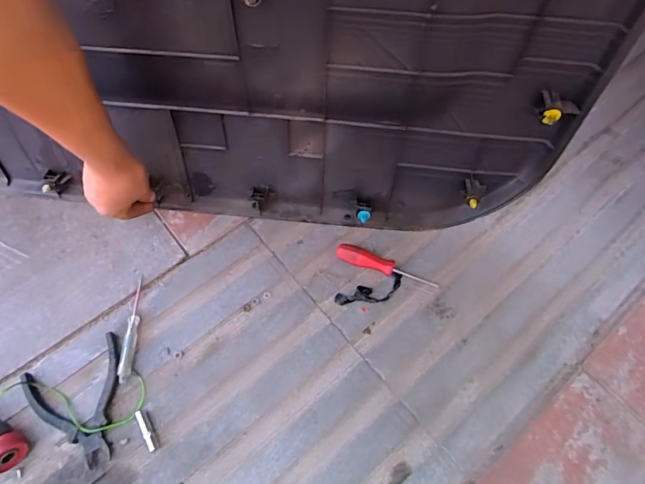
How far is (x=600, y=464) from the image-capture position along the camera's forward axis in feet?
1.557

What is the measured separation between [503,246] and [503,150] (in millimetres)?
158

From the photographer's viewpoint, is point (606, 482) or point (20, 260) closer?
point (606, 482)

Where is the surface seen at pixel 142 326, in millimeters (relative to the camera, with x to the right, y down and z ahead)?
(-242, 113, 540)

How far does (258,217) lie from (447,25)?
0.359 metres

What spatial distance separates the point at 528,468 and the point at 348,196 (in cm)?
40.1

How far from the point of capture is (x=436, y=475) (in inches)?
18.45

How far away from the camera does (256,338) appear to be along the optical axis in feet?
1.762

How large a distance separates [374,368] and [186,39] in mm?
445

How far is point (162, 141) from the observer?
557 mm

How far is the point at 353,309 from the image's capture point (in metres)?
0.557

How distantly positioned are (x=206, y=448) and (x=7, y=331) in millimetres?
319

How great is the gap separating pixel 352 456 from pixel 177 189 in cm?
44.2

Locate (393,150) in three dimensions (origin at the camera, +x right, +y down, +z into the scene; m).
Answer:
(0.092, -0.119, 0.535)

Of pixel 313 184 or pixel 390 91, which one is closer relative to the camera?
pixel 390 91

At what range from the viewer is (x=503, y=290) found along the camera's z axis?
1.887 ft

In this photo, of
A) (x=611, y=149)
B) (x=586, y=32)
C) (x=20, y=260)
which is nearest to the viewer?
(x=586, y=32)

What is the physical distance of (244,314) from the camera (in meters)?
0.552

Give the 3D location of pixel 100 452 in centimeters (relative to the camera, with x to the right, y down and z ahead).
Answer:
(-25.8, 24.4, 46.7)

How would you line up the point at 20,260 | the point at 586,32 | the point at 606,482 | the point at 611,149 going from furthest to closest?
the point at 611,149, the point at 20,260, the point at 606,482, the point at 586,32

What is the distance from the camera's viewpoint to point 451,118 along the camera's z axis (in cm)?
48.9

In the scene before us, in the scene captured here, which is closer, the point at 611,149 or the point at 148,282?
the point at 148,282

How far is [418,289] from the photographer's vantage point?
57.0 centimetres
